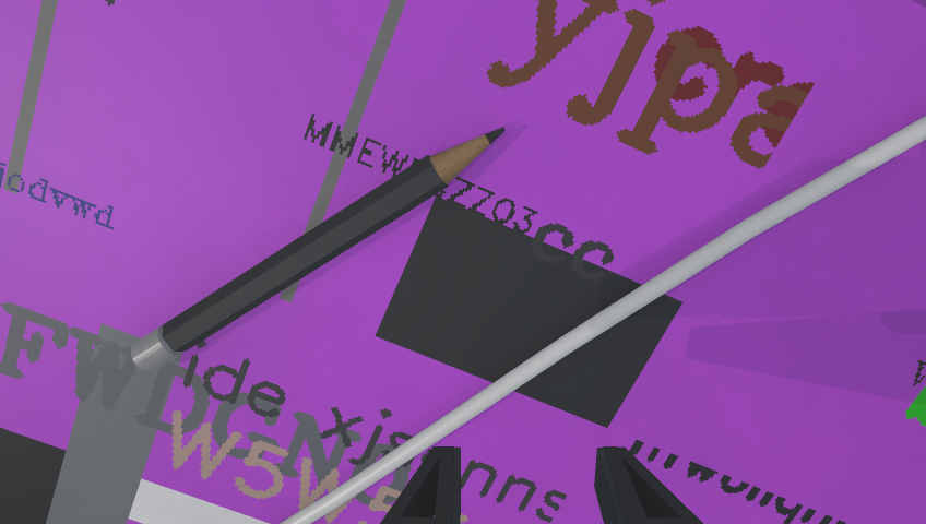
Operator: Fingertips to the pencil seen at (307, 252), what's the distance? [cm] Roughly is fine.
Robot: 7 cm
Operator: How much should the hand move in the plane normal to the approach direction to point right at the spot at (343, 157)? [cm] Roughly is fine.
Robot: 4 cm to the left; 5 cm up
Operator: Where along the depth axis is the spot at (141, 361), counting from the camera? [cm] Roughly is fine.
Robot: 16 cm
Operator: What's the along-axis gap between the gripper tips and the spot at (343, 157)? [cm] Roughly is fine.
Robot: 5 cm
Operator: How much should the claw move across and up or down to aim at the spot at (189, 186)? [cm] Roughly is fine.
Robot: 8 cm to the left; 4 cm up
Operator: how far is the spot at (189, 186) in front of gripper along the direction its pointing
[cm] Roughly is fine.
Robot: 5 cm
